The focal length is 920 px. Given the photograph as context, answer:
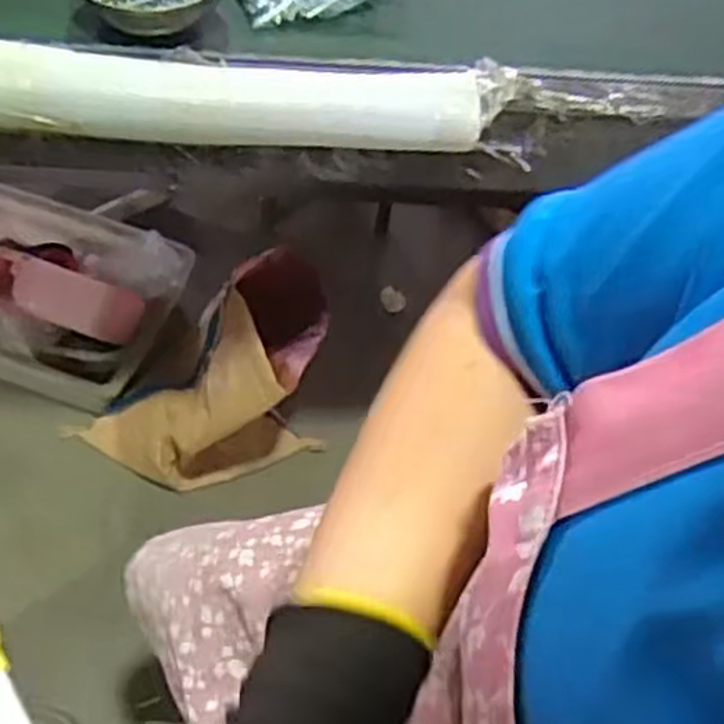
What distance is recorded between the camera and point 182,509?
156.3 centimetres

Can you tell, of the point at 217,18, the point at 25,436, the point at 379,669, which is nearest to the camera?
the point at 379,669

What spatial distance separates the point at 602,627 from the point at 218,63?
76.8cm

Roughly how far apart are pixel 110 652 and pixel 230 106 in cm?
90.7

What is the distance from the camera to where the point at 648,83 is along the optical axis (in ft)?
3.06

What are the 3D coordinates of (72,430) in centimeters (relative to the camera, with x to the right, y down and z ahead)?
(-52.4, 12.4, 161.1)

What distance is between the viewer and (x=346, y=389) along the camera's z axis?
1913 millimetres

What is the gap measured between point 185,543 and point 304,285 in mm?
872

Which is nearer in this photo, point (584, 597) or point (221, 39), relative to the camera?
point (584, 597)

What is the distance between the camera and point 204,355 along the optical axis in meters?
1.53

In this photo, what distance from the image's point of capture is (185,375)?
162.0 centimetres

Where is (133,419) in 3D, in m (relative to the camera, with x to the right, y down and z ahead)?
(-0.400, 0.101, 1.566)

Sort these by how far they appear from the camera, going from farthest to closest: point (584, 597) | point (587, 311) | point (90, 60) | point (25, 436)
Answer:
point (25, 436)
point (90, 60)
point (587, 311)
point (584, 597)

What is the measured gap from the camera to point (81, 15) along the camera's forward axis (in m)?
0.87

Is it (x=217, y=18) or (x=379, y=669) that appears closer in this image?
(x=379, y=669)

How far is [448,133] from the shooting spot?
34.77 inches

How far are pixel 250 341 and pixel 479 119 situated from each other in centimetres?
59.8

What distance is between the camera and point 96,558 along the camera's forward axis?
1510mm

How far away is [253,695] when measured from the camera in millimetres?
295

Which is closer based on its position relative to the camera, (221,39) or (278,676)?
(278,676)

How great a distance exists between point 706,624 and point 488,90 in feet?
2.49

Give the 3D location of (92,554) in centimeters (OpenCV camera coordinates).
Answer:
(-45.9, 32.6, 150.9)

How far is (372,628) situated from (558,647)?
0.09 metres
